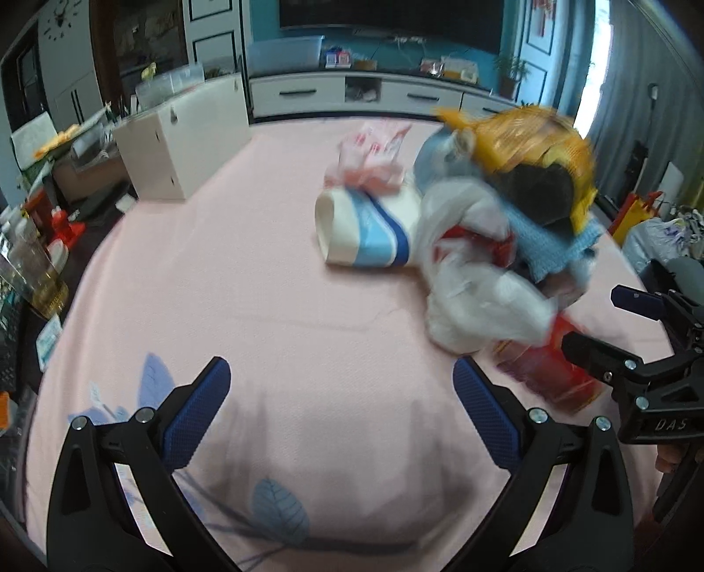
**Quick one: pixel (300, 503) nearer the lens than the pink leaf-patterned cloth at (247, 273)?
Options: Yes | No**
Yes

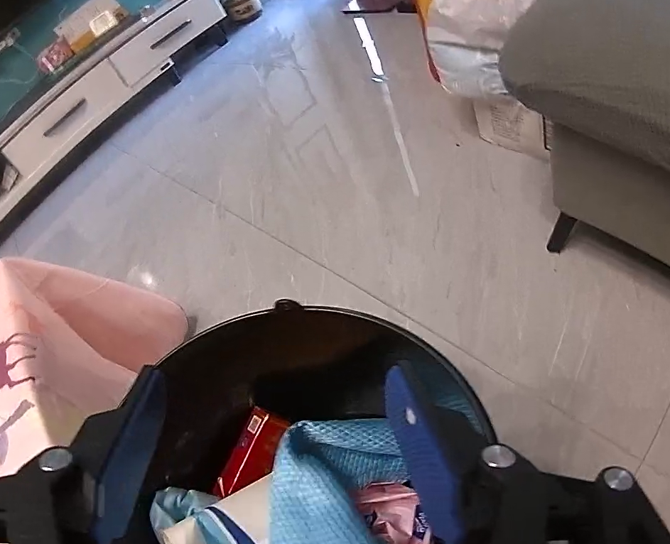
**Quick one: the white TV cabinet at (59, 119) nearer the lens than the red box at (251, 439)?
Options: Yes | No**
No

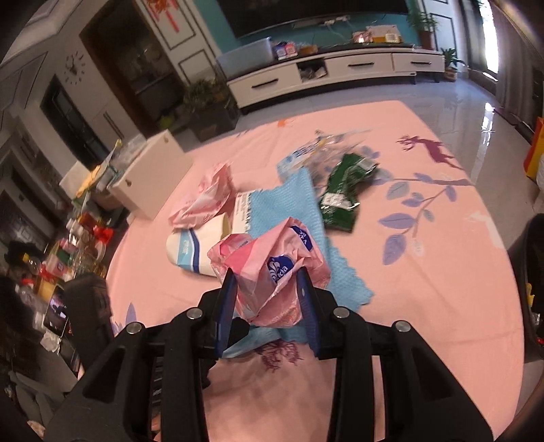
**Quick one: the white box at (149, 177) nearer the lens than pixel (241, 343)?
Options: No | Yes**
No

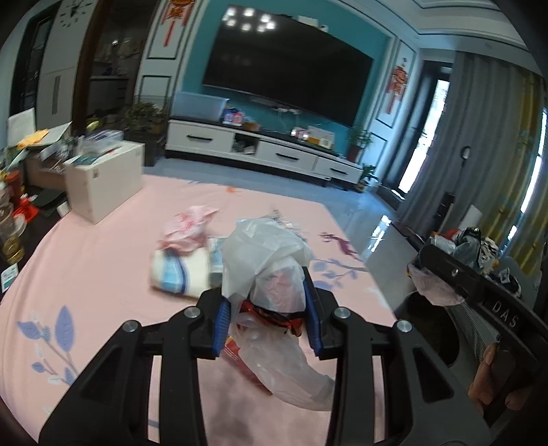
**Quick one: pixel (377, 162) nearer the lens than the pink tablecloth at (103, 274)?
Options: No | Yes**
No

